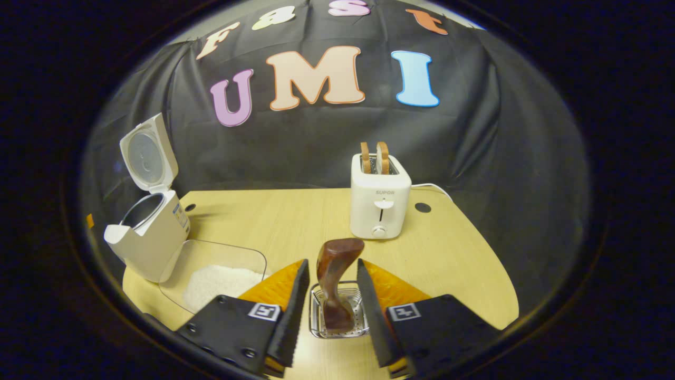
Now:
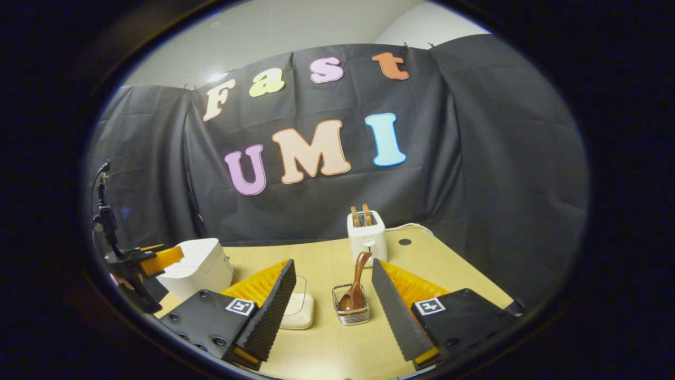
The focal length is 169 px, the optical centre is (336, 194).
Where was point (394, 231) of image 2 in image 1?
[411, 190]
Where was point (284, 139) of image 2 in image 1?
[281, 61]
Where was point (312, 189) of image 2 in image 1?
[309, 119]
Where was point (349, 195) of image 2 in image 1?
[359, 131]
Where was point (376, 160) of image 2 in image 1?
[400, 97]
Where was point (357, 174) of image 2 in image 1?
[372, 108]
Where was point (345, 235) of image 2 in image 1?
[346, 183]
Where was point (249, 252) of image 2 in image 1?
[221, 197]
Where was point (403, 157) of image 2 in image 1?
[435, 101]
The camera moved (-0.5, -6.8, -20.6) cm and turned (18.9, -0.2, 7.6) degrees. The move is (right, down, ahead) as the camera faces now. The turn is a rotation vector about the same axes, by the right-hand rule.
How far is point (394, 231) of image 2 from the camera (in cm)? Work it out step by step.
Same point in image 1: (411, 190)
Lens distortion: too large to triangulate
Estimated depth ≈ 77.1 cm
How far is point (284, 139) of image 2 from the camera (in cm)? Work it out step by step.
Same point in image 1: (281, 61)
Lens distortion: too large to triangulate
Estimated depth ≈ 80.7 cm
